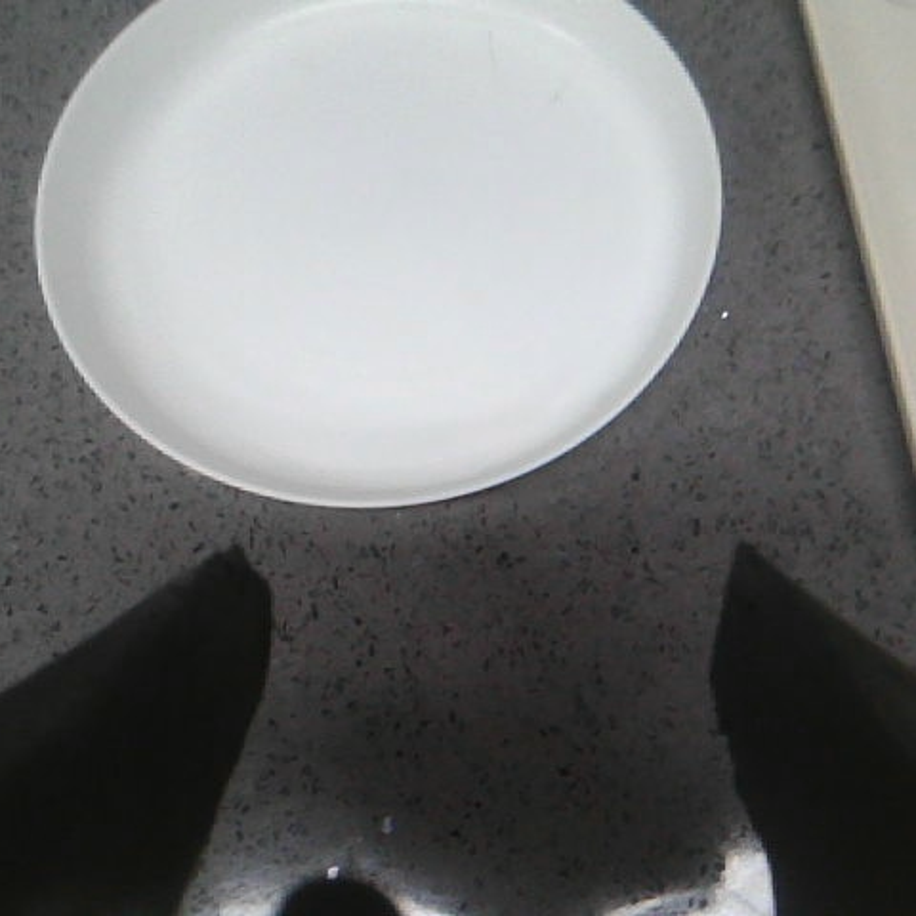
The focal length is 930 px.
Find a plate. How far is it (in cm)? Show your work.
Location: (378, 231)
Endpoints: (37, 253), (714, 253)
Size in the image = 714 - 37 = 677 px
Real size ~ 17.8 cm
Depth = focal length * real size / size in the image = 930 * 17.8 / 677 = 24.5 cm
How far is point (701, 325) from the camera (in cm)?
25.7
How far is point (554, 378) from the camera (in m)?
0.250
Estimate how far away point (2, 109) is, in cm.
29.3
